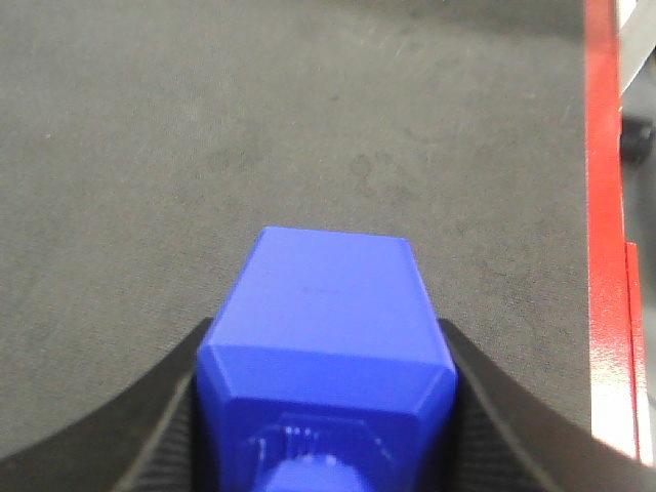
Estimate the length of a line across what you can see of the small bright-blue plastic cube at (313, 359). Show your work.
Physical size ≈ 4.5 cm
Edge pixels: (198, 359), (451, 359)
Size in pixels = 451 − 198 = 253 px
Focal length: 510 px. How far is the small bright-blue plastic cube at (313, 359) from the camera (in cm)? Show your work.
Distance = focal length × physical size ÷ size in pixels = 510 × 4.5 ÷ 253 = 9.1 cm
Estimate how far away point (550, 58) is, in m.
0.522
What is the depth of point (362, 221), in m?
0.411
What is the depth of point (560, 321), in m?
0.369
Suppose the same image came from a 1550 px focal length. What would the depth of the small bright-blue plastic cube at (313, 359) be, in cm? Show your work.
Distance = focal length × physical size ÷ size in pixels = 1550 × 4.5 ÷ 253 = 27.6 cm
